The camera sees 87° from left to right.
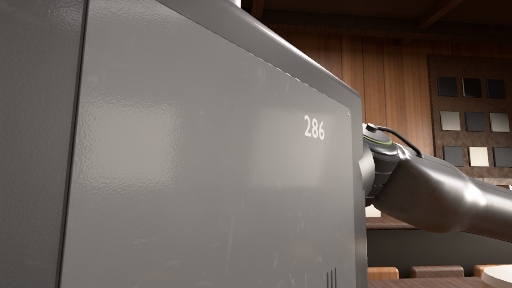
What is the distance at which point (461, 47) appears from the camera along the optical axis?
11.141 ft

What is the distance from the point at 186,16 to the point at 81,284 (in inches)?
4.64

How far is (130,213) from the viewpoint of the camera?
102 millimetres

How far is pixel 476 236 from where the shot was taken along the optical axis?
2138 millimetres

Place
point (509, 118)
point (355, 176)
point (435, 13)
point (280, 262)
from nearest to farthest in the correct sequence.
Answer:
point (280, 262), point (355, 176), point (435, 13), point (509, 118)

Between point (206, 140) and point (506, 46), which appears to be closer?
point (206, 140)

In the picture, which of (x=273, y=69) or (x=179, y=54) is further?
(x=273, y=69)

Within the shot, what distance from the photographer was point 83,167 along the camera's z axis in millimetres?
91

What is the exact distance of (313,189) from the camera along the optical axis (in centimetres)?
21.5

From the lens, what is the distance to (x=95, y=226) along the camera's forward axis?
93 millimetres

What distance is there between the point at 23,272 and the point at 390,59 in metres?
3.777

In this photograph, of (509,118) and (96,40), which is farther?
(509,118)

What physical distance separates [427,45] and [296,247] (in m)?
4.011

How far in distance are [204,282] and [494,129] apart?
4.238 metres

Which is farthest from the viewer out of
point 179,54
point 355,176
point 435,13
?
point 435,13

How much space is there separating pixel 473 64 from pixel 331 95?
13.598ft

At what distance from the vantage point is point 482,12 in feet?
9.239

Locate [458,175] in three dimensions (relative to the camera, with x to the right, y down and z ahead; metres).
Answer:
(0.279, 0.043, 0.372)

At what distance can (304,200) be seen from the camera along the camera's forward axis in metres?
0.203

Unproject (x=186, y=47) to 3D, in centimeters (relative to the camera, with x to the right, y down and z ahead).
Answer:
(-3.3, -4.6, 12.8)

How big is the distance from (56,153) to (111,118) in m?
0.021

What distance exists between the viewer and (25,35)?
8.3cm

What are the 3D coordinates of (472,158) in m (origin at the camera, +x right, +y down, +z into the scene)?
(2.528, 0.169, 3.156)
